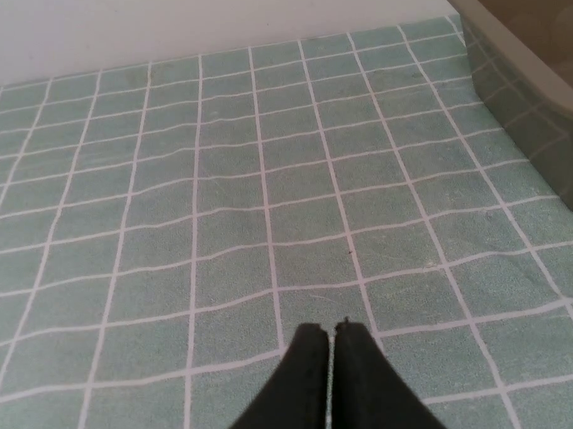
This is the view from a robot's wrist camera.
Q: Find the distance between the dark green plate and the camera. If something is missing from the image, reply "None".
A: None
Q: How far away from the viewer does the spot at <294, 326> sit?
A: 289 mm
Q: Which is farther from the spot the photo was taken from, the bin or the spot at <34, 272>? If something is missing from the image, reply "None".
A: the spot at <34, 272>
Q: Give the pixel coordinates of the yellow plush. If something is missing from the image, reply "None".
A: None
